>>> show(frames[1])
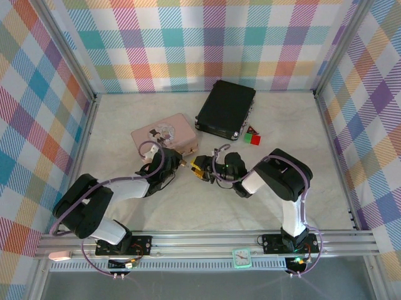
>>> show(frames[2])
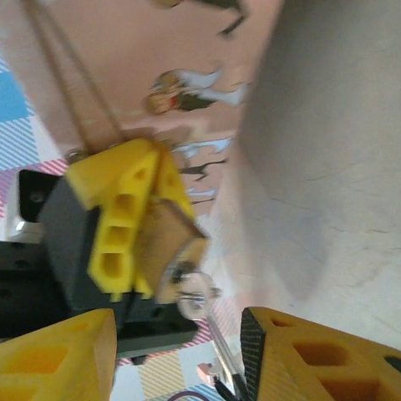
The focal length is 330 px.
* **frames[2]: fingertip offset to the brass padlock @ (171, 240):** Left 0.2cm, up 1.0cm and forward 2.9cm
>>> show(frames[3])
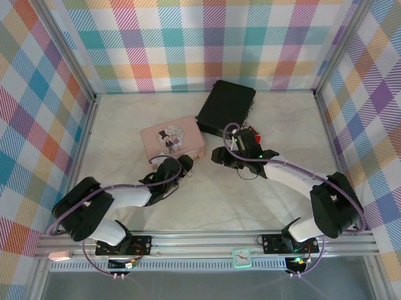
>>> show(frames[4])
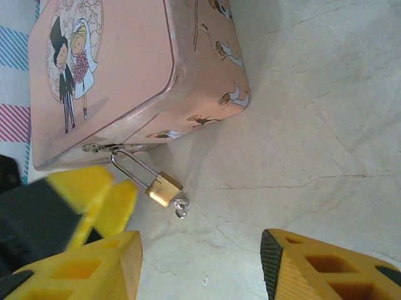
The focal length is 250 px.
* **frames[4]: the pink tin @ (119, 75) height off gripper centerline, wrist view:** Up 4.4cm
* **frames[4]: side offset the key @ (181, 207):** Left 1.8cm
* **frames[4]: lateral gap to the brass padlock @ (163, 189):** Left 3.4cm
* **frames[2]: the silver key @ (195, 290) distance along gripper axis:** 1.8cm
